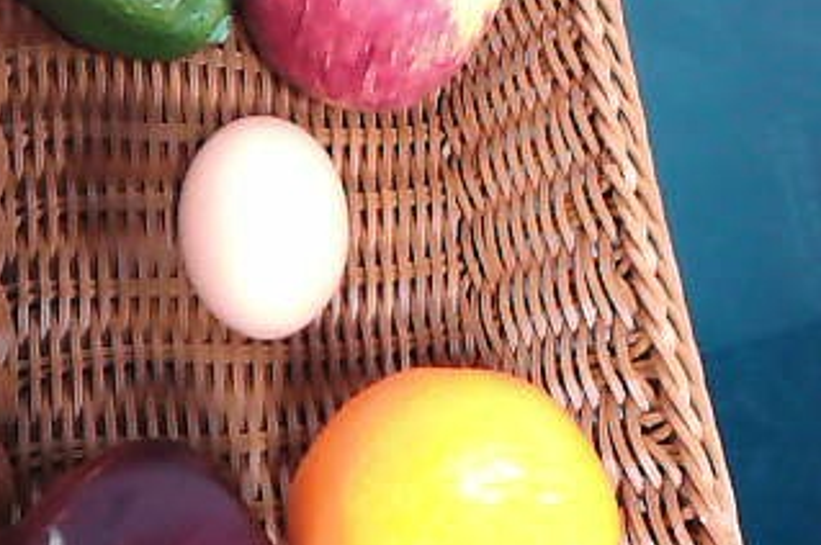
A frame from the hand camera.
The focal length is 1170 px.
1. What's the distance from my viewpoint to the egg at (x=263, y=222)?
288 mm
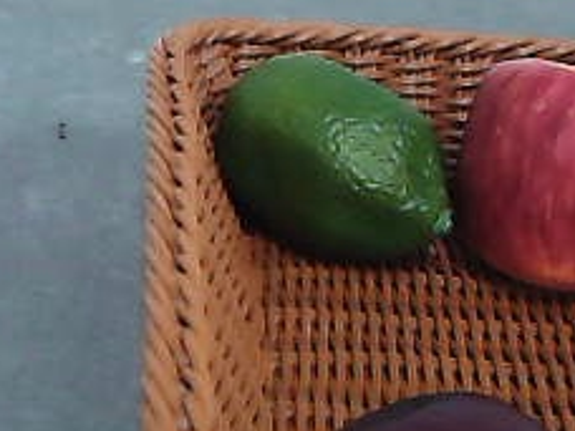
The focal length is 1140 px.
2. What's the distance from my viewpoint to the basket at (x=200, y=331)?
246 mm
